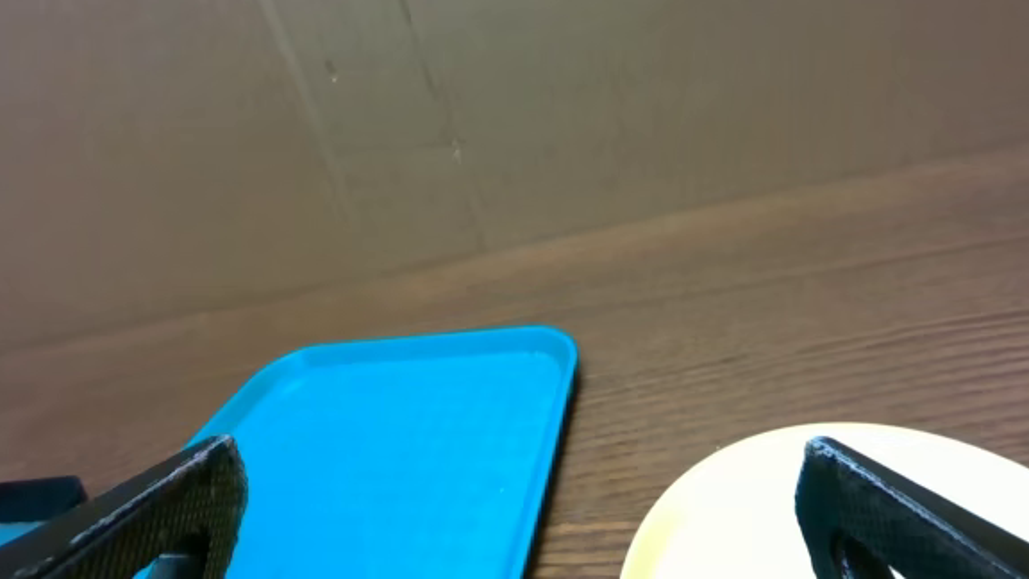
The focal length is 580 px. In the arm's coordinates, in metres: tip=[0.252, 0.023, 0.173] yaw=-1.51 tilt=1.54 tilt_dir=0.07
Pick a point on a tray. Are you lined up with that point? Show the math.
Tray: at (399, 444)
Going straight down, the gripper lands: below the picture
Error right in the picture ≈ -0.137 m
Error up in the picture ≈ 0.227 m
Picture right, in the arm's axes = (cos(yaw), sin(yaw)) = (cos(-1.51), sin(-1.51)) = (0.061, -0.998)
Picture up, in the arm's axes = (-sin(yaw), cos(yaw)) = (0.998, 0.061)
Move = error right × picture right + error up × picture up = -0.137 × (0.061, -0.998) + 0.227 × (0.998, 0.061) = (0.218, 0.151) m
New position = tip + move = (0.252, 0.023) + (0.218, 0.151) = (0.470, 0.174) m
Distance to move = √(0.218² + 0.151²) = 0.265 m
Lined up (within 0.02 m)? 0.265 ≥ 0.02, so no
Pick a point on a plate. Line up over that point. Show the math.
Plate: at (756, 508)
Going straight down, the gripper lands: below the picture
Error right in the picture ≈ 0.064 m
Error up in the picture ≈ 0.117 m
Picture right, in the arm's axes = (cos(yaw), sin(yaw)) = (cos(-1.51), sin(-1.51)) = (0.061, -0.998)
Picture up, in the arm's axes = (-sin(yaw), cos(yaw)) = (0.998, 0.061)
Move = error right × picture right + error up × picture up = 0.064 × (0.061, -0.998) + 0.117 × (0.998, 0.061) = (0.121, -0.057) m
New position = tip + move = (0.252, 0.023) + (0.121, -0.057) = (0.373, -0.034) m
Distance to move = √(0.121² + (-0.057)²) = 0.134 m
Lined up to begin with (within 0.02 m)? 0.134 ≥ 0.02, so no
